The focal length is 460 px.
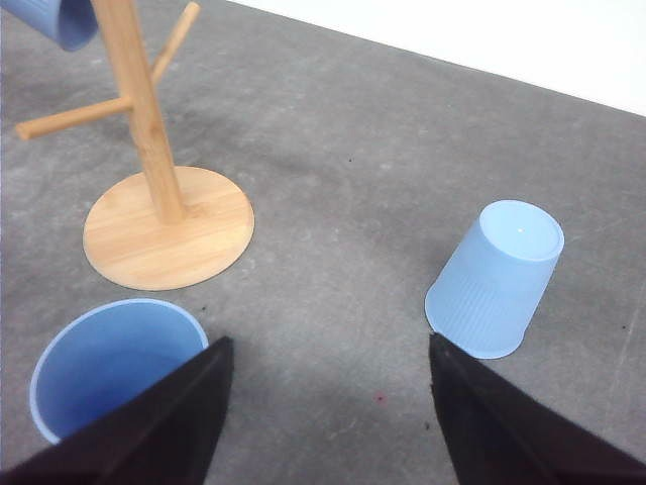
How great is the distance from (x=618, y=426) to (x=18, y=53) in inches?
31.49

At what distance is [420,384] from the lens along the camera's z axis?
13.67 inches

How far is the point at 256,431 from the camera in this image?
0.316 meters

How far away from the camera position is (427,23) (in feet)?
2.216

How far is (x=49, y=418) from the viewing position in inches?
8.75

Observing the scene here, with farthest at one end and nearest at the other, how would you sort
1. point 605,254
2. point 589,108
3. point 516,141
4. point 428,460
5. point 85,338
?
point 589,108, point 516,141, point 605,254, point 428,460, point 85,338

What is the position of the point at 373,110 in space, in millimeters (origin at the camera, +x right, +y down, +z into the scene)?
(54, -168, 589)

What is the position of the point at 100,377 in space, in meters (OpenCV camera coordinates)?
(-0.137, 0.081, 0.273)

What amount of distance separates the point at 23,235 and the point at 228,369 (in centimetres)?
39.1

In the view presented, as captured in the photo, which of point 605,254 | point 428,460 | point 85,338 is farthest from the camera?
point 605,254

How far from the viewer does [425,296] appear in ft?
1.317

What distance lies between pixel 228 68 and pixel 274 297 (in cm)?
38.7

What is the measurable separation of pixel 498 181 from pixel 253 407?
35.7cm

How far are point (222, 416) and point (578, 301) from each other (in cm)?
38.8

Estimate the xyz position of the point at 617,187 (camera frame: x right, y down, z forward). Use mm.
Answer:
(324, -61, 521)

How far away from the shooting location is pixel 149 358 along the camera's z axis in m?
0.291

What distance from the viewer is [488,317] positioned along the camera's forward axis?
0.335m

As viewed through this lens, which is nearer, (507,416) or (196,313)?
(507,416)

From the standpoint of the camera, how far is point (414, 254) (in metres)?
0.434

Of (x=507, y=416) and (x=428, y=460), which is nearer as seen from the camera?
(x=507, y=416)

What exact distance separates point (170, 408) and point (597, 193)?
54.3 cm

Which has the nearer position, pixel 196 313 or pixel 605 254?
pixel 196 313

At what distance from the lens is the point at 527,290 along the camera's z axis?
0.315 metres
